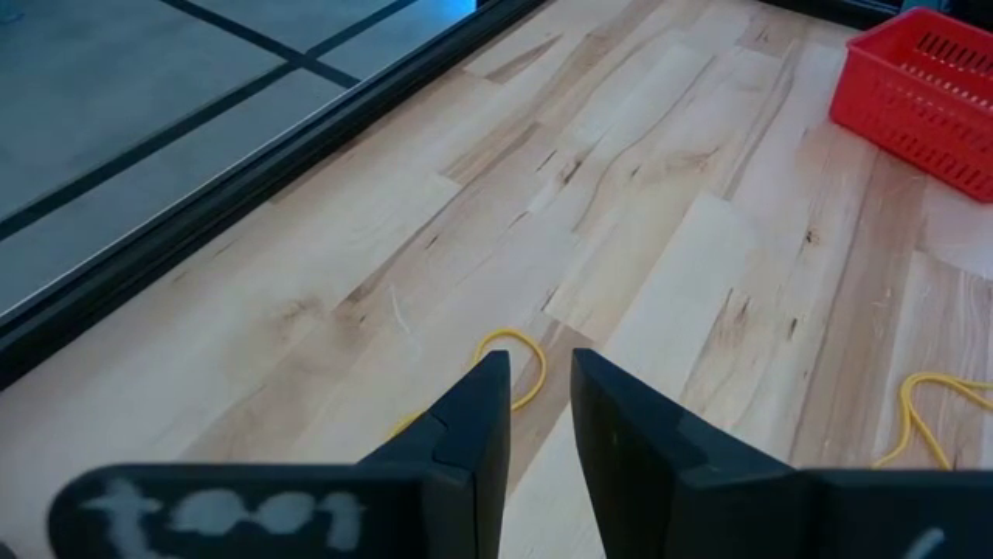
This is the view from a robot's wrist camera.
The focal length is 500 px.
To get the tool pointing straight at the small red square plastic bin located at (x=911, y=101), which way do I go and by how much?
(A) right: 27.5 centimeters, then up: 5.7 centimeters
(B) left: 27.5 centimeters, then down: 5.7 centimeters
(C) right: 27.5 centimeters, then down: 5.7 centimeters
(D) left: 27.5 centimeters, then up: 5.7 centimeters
A

